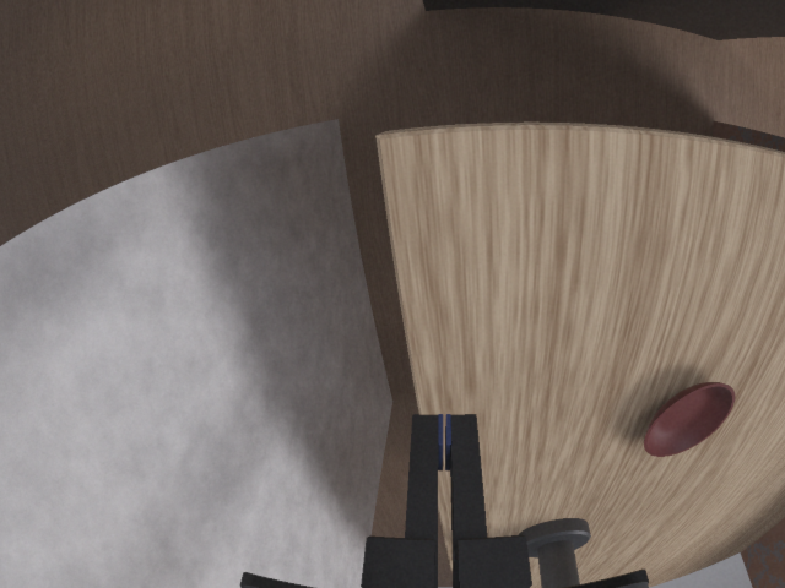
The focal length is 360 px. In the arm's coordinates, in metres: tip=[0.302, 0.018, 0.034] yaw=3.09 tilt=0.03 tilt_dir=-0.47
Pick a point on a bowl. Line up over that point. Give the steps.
Bowl: pixel (688, 418)
Spot straight below the gripper: (446, 328)
Offset right in the image ≈ 0.208 m
Offset up in the image ≈ -0.093 m
Image right, in the arm's axes = (cos(yaw), sin(yaw)) = (cos(3.09), sin(3.09)) = (-0.999, 0.052)
Image up, in the arm's axes = (-sin(yaw), cos(yaw)) = (-0.052, -0.999)
Move = offset right * image right + offset up * image up = 0.208 * (-0.999, 0.052) + (-0.093) * (-0.052, -0.999) = (-0.203, 0.104) m
Target = tip + move = (0.302, 0.018) + (-0.203, 0.104) = (0.099, 0.122) m
Distance to move = sqrt((-0.203)^2 + 0.104^2) = 0.228 m
Lined up already (within 0.02 m)? 0.228 >= 0.02, so no
